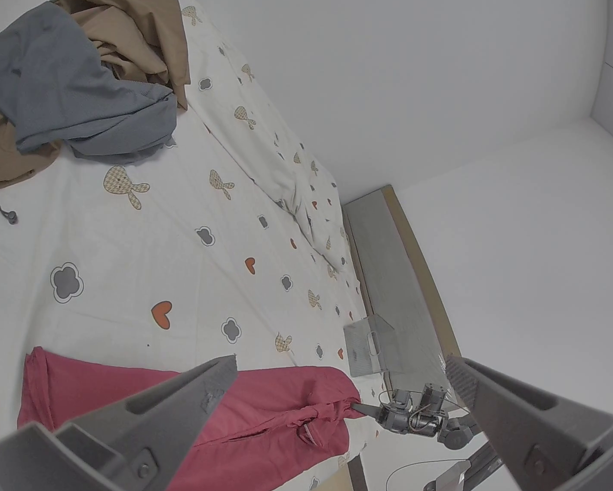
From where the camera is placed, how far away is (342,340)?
80.7 centimetres

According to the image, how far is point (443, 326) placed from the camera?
1042 millimetres

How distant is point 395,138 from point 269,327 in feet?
4.263

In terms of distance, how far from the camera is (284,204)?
0.811m

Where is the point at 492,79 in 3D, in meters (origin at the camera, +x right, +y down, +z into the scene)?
(1.062, -1.010, 0.845)

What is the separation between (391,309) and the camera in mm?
1171

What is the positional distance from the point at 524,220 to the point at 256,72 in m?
1.803

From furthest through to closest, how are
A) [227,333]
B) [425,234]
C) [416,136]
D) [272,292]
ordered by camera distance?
[425,234], [416,136], [272,292], [227,333]

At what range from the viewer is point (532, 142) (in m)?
1.179

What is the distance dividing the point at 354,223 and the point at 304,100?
0.917m

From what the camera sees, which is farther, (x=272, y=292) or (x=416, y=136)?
(x=416, y=136)

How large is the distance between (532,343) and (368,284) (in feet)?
3.466

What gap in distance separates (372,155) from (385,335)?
1088 millimetres

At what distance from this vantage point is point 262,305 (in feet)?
1.701

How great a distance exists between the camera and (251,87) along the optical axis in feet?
2.664

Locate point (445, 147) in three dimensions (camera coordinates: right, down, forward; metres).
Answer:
(0.961, -0.703, 1.307)

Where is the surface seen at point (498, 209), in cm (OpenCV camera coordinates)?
(131.0, -26.3, 118.9)

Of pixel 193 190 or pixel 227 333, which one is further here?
pixel 193 190

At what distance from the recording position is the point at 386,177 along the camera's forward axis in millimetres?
1534

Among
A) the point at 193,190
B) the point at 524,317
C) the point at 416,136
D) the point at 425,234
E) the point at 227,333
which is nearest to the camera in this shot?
the point at 227,333

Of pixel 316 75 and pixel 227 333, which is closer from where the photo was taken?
pixel 227 333

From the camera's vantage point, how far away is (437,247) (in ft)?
4.347

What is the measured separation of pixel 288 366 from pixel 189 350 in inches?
10.20
